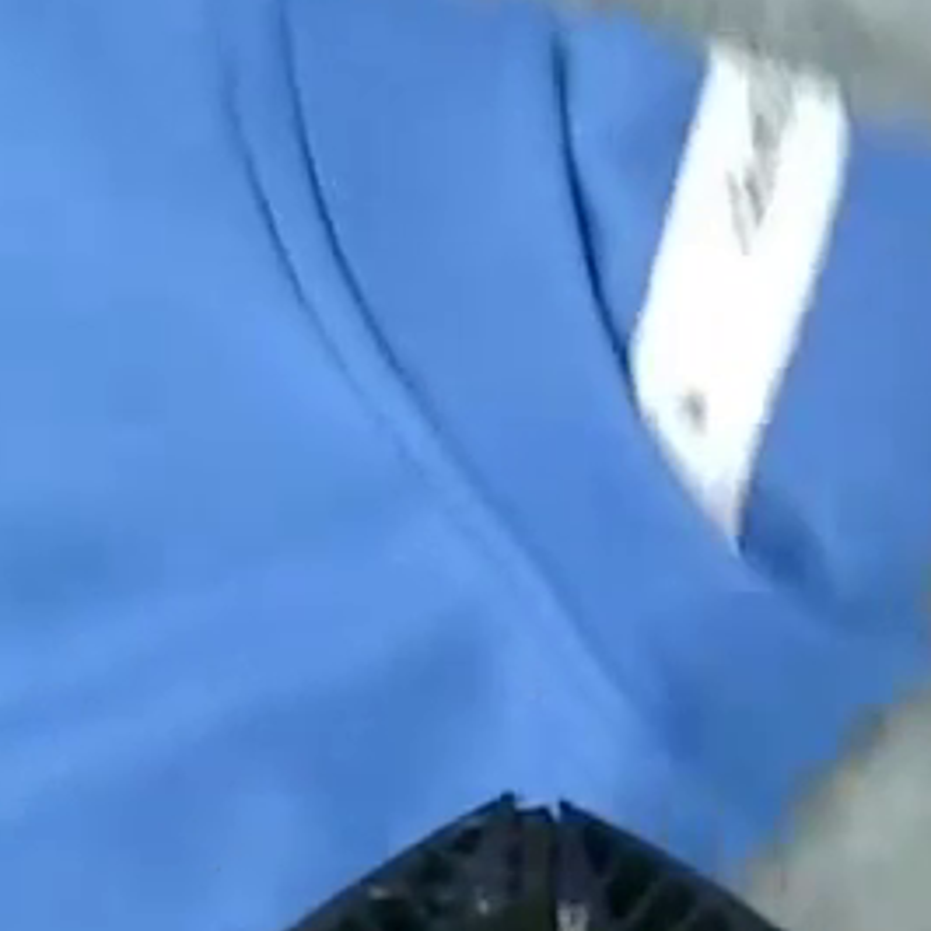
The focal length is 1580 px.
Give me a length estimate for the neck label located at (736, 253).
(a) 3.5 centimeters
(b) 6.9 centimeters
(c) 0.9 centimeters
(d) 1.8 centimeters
a
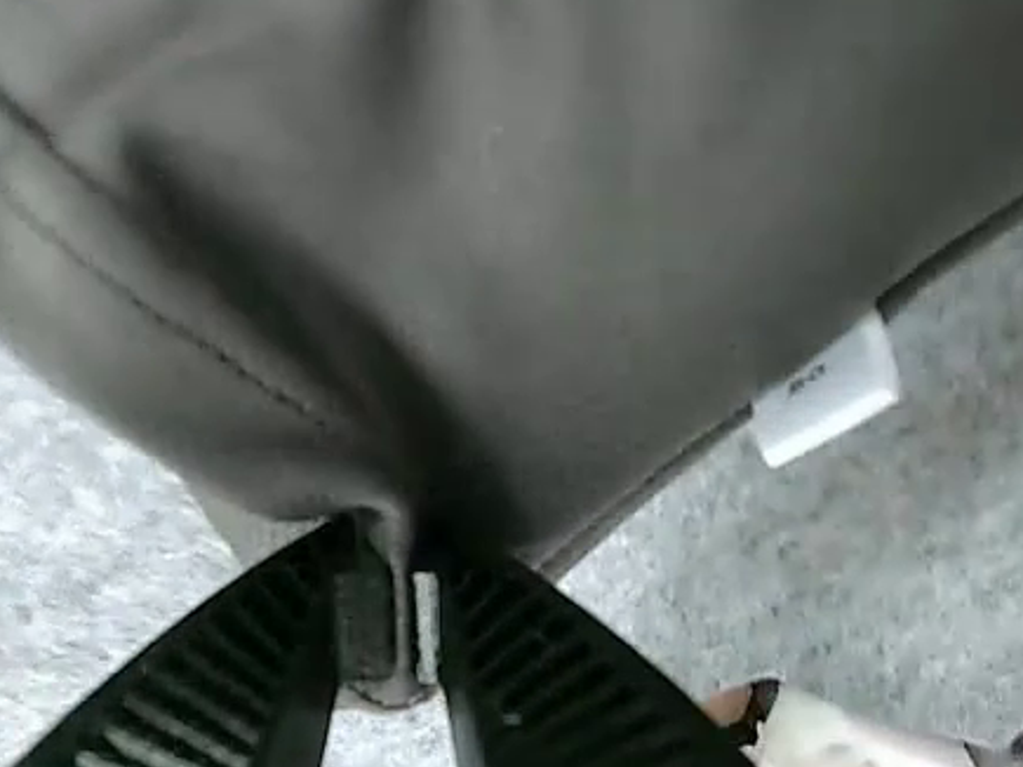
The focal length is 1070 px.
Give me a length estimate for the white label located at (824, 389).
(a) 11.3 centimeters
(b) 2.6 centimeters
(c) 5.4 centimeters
b
